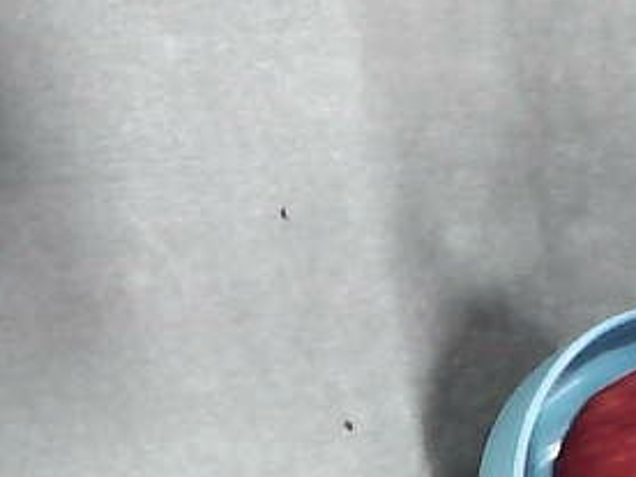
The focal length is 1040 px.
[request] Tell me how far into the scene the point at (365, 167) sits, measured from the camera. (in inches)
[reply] 14
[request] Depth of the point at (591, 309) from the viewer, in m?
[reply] 0.39
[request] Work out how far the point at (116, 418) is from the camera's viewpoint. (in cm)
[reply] 31
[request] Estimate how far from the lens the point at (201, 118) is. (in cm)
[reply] 35
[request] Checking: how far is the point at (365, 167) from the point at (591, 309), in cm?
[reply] 10
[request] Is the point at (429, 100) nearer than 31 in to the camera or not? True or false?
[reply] true
